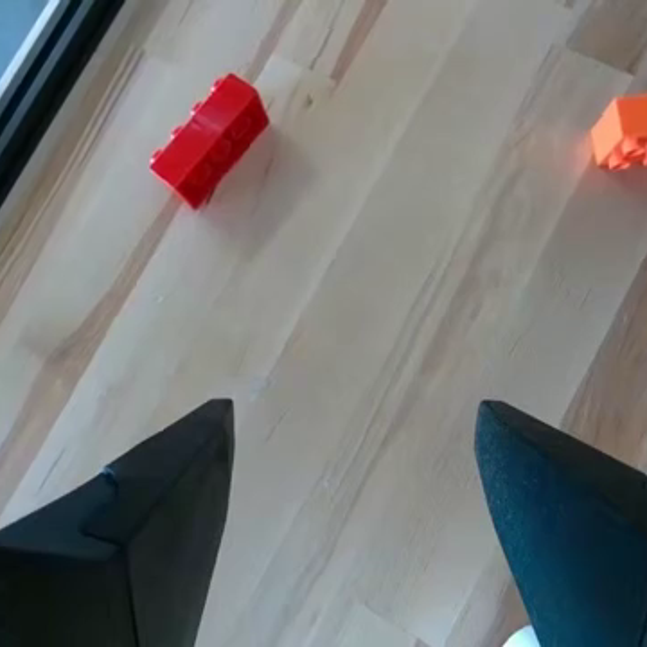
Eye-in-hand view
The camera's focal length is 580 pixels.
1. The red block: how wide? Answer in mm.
32
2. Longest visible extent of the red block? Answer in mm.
62
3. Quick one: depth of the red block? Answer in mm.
283
